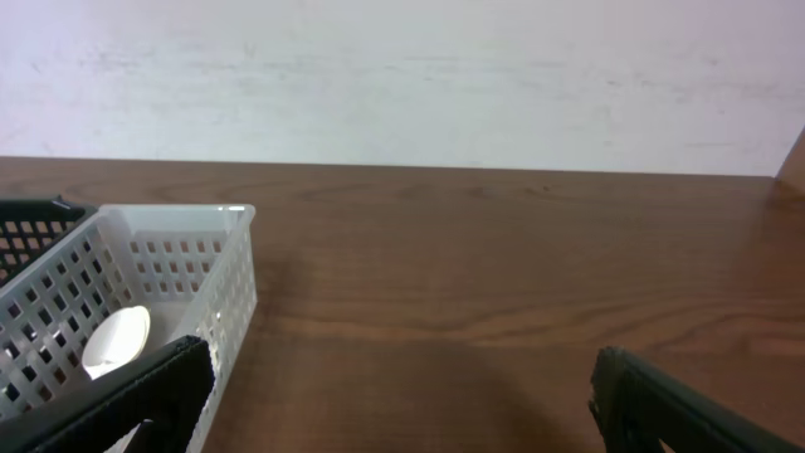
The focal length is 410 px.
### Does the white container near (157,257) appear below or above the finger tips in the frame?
above

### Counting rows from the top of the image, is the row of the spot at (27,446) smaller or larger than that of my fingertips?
larger

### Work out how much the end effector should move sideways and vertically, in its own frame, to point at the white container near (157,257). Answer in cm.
19.9 cm to the left / 9.1 cm down

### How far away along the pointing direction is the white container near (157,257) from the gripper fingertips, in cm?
21.8 cm

